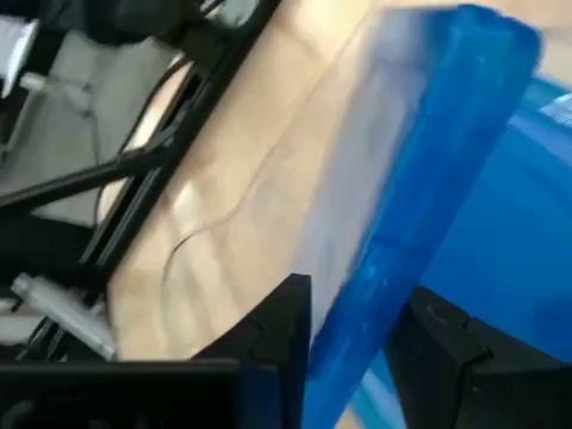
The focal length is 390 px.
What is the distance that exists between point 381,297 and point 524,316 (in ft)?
0.389

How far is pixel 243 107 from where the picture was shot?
40.8 cm

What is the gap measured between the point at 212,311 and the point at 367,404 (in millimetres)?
195

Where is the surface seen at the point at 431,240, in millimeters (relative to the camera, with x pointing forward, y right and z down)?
(73, 28, 5)

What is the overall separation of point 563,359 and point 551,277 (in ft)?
0.112

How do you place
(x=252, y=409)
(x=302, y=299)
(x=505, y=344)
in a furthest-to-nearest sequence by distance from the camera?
1. (x=302, y=299)
2. (x=505, y=344)
3. (x=252, y=409)

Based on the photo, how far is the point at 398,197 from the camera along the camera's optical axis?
0.230ft

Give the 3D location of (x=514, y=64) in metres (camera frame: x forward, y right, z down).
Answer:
(0.059, 0.036, -0.024)

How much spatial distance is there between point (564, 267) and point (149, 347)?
0.412m

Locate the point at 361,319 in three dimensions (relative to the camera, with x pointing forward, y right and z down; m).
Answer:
(0.081, 0.016, 0.022)

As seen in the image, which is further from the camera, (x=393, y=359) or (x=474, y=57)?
(x=393, y=359)

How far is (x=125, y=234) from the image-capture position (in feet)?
1.735

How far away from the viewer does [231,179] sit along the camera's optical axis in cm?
39.4

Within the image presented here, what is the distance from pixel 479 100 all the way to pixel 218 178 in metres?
0.365

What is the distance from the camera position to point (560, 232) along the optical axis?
0.501 feet

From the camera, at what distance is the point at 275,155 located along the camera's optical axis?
35.0 cm

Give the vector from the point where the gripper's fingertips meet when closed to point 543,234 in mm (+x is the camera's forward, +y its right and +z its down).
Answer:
(49, 93, -11)

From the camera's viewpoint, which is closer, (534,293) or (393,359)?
(393,359)

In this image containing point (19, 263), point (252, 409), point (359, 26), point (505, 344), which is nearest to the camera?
point (252, 409)

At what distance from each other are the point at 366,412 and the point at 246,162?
0.250m

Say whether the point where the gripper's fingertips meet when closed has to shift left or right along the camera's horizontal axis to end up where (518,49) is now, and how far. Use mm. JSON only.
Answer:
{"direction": "right", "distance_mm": 20}

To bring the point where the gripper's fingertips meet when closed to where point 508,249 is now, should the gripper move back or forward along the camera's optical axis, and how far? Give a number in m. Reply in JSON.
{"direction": "forward", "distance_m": 0.058}

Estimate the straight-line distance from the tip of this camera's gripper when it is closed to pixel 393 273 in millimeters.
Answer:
34

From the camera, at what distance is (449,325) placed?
2.69 inches

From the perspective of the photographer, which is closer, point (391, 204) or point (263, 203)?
point (391, 204)

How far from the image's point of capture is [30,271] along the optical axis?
1.654 feet

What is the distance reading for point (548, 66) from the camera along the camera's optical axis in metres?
0.193
